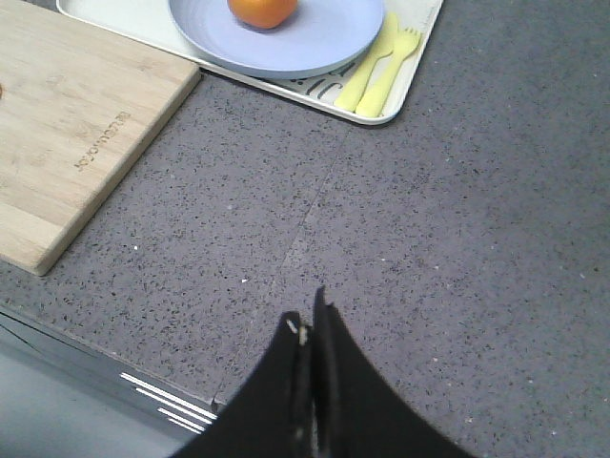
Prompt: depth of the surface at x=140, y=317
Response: about 33.8 centimetres

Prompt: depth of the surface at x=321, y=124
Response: about 44.6 centimetres

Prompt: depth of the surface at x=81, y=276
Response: about 35.0 centimetres

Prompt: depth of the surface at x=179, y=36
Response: about 49.0 centimetres

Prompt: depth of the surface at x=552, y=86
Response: about 50.0 centimetres

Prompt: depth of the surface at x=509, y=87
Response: about 49.4 centimetres

